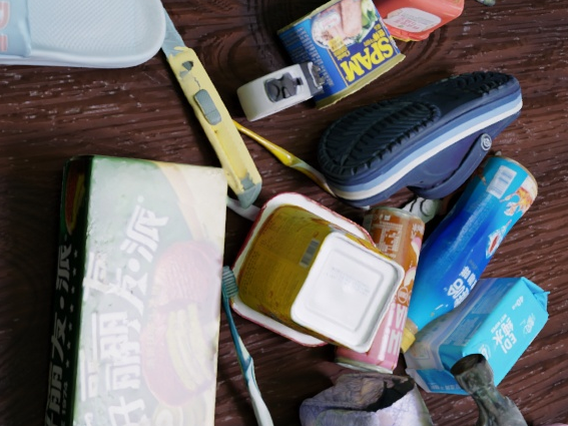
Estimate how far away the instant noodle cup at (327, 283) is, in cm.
75.6
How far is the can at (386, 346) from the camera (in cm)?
84.1
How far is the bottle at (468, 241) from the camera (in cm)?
89.9
